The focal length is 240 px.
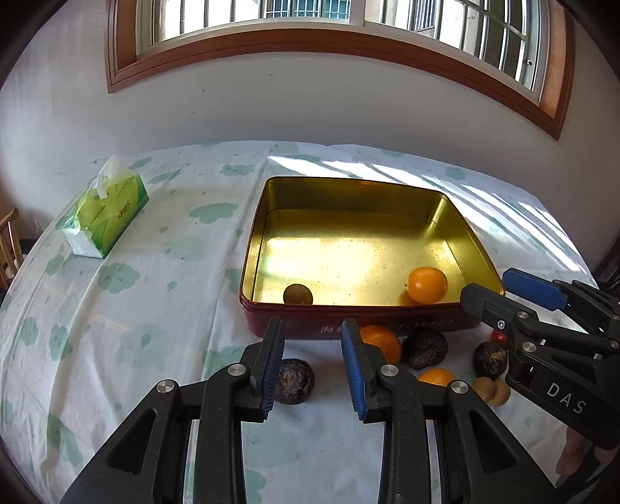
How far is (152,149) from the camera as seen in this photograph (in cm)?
58.8

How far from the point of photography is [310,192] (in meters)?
0.28

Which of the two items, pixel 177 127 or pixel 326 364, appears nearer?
pixel 326 364

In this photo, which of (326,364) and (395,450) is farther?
(326,364)

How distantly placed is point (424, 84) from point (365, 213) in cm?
46.6

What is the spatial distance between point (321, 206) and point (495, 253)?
26.9 centimetres

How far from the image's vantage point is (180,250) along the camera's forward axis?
248 millimetres

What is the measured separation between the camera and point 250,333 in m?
0.19

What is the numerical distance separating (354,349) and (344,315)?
71 millimetres

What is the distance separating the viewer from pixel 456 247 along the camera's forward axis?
0.26 metres

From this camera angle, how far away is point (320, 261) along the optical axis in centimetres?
24.9

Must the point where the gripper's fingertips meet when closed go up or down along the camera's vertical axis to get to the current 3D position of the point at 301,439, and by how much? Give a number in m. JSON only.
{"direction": "down", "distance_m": 0.090}

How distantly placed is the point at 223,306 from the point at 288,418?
0.11m

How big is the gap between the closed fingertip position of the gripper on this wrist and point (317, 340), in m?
0.07

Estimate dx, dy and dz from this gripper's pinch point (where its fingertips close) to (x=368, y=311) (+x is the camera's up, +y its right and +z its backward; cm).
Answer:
(0.1, 3.9, -2.6)

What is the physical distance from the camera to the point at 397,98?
1.569ft

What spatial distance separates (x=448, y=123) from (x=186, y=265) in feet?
2.30

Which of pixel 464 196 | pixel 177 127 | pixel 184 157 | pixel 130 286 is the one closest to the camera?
pixel 130 286

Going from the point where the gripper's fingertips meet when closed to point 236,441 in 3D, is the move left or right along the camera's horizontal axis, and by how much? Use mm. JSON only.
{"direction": "left", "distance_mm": 19}

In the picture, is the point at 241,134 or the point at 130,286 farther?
the point at 241,134

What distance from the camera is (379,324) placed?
0.17 meters

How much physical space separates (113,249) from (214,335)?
209 mm

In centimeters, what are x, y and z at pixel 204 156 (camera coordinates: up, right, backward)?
(21.9, -22.0, -42.2)

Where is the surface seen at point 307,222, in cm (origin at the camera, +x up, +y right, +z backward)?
(4.9, -0.5, -28.9)

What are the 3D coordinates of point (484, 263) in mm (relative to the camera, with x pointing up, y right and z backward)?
(-1, 181, -201)

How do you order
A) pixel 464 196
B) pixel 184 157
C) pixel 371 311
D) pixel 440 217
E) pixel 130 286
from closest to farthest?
pixel 371 311
pixel 130 286
pixel 440 217
pixel 464 196
pixel 184 157

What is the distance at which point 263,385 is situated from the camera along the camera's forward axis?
70 mm
